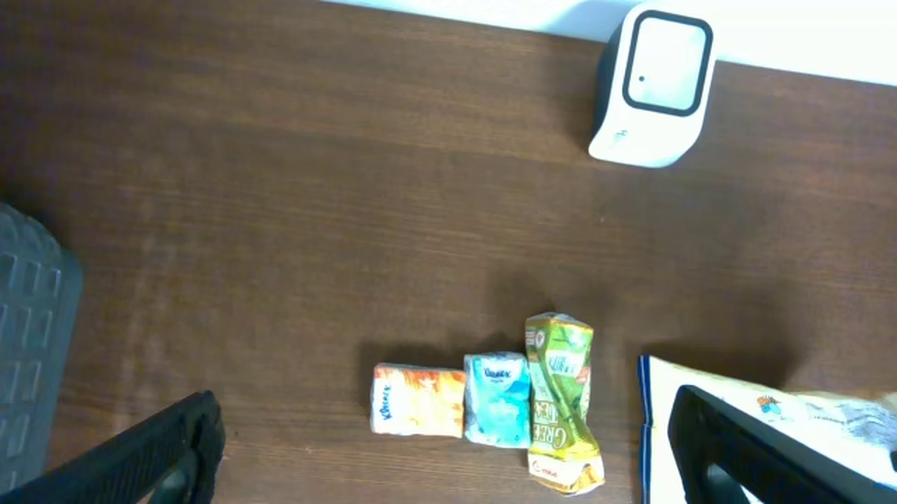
1. to reach the green packet at pixel (565, 454) do the jaws go right?
Yes
2. Figure out whether the small teal packet at pixel (496, 394) lies left or right of the hand.
right
